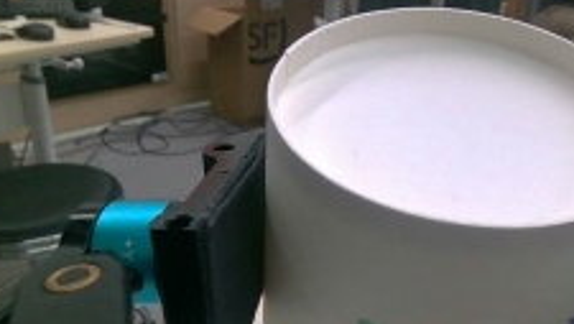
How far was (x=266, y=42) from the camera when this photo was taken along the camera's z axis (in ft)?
8.16

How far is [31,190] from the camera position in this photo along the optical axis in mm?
1165

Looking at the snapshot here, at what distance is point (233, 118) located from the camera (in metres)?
2.66

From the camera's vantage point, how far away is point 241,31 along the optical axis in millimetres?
2422

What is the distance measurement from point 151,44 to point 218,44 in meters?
0.30

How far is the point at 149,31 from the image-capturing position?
152.7 cm

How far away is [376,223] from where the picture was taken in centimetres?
6.9

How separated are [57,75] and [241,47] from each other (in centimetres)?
74.5

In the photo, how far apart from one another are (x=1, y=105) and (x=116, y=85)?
882 mm

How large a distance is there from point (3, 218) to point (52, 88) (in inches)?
58.88

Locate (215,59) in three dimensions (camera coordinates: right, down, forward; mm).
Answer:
(-316, -470, 2634)

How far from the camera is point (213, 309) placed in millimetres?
80

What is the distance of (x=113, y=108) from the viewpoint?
261.5cm

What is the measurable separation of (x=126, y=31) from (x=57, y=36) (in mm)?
161

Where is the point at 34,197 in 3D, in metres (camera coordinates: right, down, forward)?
(-0.470, 0.068, 1.134)

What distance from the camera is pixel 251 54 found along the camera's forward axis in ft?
8.13

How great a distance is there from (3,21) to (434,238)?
166.7 cm

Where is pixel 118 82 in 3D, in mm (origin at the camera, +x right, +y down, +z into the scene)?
(-728, -351, 2597)
